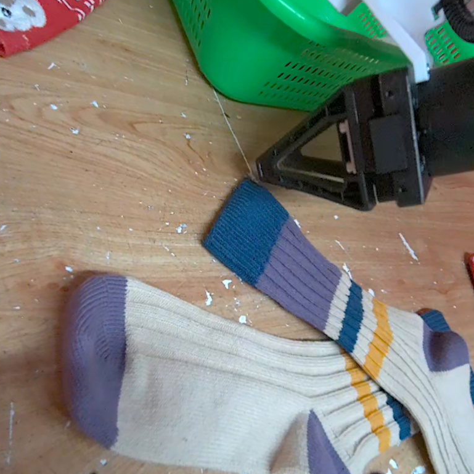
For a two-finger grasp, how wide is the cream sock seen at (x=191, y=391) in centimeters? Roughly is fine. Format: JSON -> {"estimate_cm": 7}
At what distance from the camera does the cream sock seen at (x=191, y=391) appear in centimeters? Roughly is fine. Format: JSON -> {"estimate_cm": 20}
